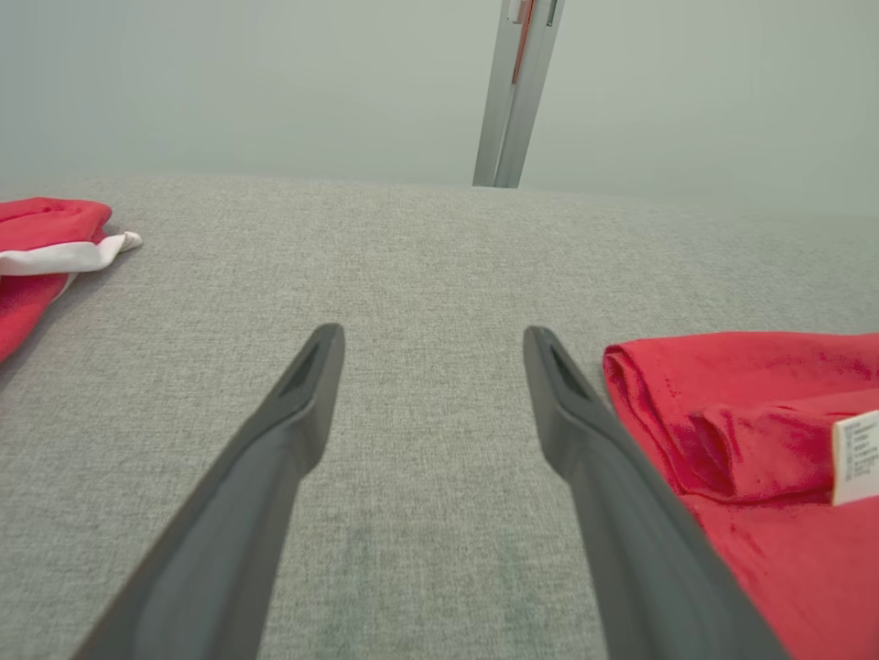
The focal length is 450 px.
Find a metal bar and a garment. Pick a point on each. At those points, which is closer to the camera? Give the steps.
Metal bar: at (516, 92), depth: about 62.2 cm
Garment: at (794, 441), depth: about 16.3 cm
Depths: 16.3 < 62.2
Answer: garment
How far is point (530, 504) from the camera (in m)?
0.161
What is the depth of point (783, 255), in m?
0.331
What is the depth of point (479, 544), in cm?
15.0
